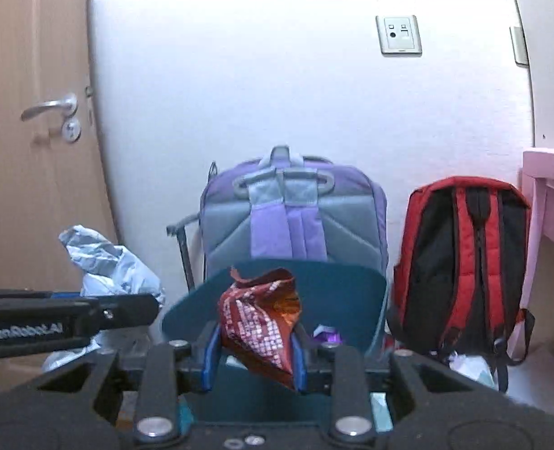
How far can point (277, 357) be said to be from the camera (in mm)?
113

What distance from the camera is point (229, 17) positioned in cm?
62.0

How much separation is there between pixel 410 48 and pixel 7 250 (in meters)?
1.14

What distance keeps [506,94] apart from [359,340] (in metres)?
0.56

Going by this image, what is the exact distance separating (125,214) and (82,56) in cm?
43.1

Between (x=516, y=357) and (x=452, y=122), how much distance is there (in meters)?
0.50

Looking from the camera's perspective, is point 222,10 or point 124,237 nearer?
point 222,10

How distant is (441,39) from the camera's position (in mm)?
535

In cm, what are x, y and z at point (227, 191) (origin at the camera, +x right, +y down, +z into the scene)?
(-7.6, -5.2, 52.0)

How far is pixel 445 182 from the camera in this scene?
1.820 feet

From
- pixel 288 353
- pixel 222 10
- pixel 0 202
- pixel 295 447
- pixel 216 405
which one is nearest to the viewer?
pixel 295 447

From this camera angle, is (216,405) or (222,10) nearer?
(216,405)

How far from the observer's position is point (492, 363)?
1.773ft

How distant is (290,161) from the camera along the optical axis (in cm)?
48.3

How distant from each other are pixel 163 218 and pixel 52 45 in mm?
547

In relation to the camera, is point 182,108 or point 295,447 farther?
point 182,108

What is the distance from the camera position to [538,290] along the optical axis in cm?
61.3

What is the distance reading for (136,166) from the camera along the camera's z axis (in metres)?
0.78

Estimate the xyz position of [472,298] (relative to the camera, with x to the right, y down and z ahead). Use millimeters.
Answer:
(369, 131, 540)

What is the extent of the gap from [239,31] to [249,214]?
415 mm

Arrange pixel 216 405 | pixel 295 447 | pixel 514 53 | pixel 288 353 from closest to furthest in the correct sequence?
pixel 295 447 → pixel 288 353 → pixel 216 405 → pixel 514 53

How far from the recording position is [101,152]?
0.79 metres

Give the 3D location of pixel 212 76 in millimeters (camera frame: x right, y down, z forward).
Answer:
(-137, -325, 670)
